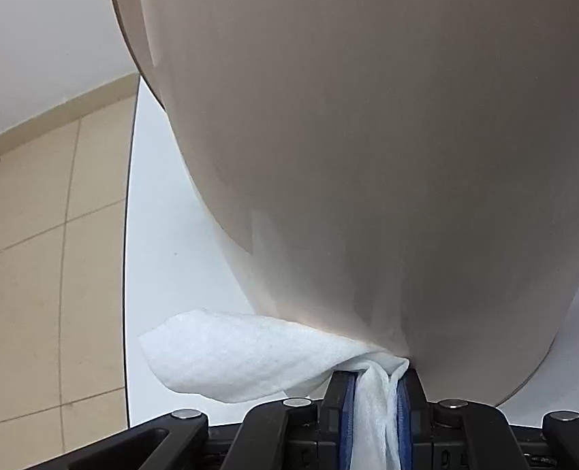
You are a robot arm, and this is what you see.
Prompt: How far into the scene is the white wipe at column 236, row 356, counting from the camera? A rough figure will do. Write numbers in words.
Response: Six inches

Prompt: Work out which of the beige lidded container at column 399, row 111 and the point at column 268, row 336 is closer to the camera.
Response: The beige lidded container at column 399, row 111

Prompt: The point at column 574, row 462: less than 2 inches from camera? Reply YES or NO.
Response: NO

